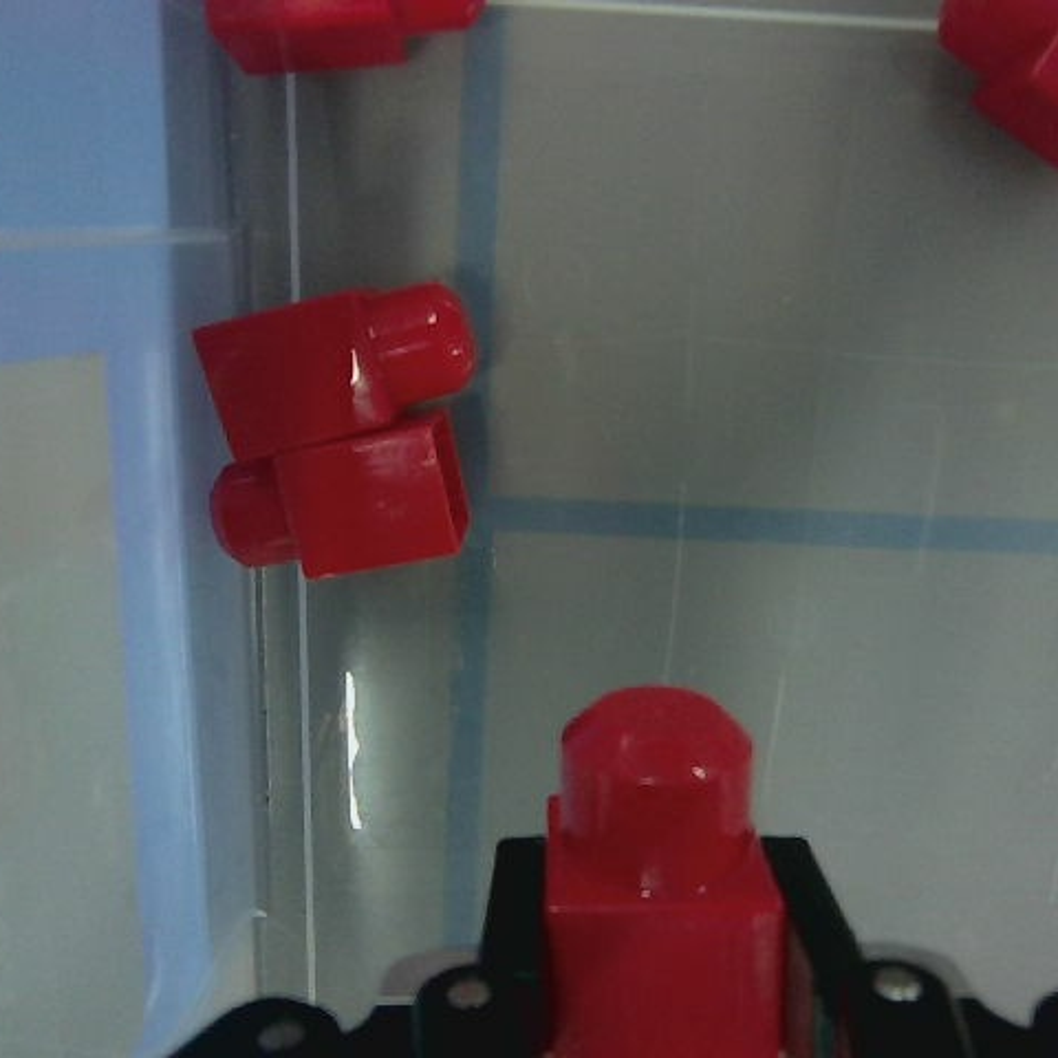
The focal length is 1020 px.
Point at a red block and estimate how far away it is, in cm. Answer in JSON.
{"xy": [666, 924], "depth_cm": 13.2}
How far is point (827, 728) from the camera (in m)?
0.295
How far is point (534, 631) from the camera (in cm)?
28.5
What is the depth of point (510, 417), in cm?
26.9
